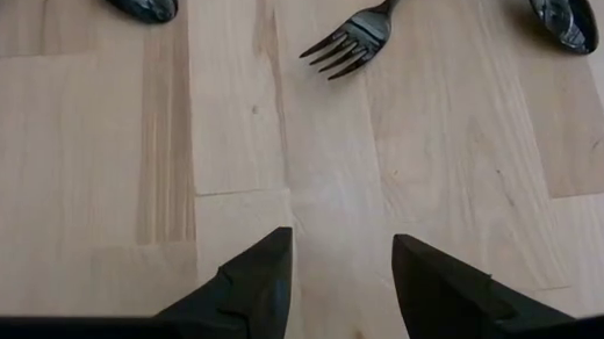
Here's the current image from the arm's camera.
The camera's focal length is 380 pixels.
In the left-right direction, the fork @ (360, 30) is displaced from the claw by 0.6 in to the right.
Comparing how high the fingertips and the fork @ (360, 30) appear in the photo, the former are lower.
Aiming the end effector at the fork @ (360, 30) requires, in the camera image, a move up.
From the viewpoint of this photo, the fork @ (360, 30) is 8.0 in away.
